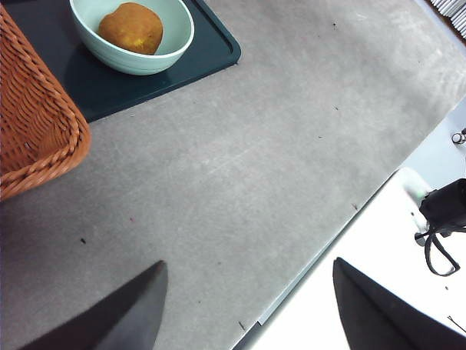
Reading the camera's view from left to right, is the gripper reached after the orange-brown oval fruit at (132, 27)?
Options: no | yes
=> yes
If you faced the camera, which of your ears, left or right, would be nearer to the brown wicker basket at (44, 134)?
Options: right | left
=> right
